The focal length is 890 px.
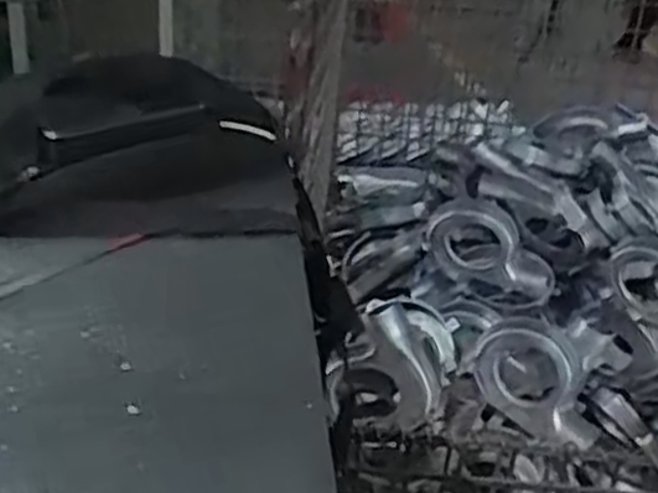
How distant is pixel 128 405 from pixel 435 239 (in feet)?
3.134

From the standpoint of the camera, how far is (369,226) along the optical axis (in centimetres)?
148.8

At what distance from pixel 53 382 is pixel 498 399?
0.822 m

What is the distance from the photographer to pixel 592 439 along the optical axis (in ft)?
3.776

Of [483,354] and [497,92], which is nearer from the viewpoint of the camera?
[483,354]

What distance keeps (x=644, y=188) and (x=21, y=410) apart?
1216 millimetres

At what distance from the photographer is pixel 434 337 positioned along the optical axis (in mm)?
1182

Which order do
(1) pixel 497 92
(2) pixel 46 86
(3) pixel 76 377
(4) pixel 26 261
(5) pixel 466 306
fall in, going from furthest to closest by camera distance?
(1) pixel 497 92, (5) pixel 466 306, (2) pixel 46 86, (4) pixel 26 261, (3) pixel 76 377

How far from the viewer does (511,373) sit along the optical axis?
1.194 metres

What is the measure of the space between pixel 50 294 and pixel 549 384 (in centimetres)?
82.8

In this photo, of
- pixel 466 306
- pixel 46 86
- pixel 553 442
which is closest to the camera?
pixel 46 86

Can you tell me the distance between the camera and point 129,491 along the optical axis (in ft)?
1.273

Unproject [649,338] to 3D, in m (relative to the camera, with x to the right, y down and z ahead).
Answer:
(0.461, 0.133, 1.277)

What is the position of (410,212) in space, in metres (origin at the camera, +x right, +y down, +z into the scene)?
(0.134, -0.056, 1.461)

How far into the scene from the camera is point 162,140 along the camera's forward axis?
652 millimetres

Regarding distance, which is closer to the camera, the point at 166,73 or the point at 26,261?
the point at 26,261

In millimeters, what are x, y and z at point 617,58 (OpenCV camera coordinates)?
(602, -391, 1853)

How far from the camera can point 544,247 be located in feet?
4.526

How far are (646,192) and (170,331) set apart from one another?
112.6cm

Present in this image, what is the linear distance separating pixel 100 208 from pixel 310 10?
249mm

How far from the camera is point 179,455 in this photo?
413 mm

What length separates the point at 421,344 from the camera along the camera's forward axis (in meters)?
1.169

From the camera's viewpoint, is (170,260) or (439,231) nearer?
(170,260)
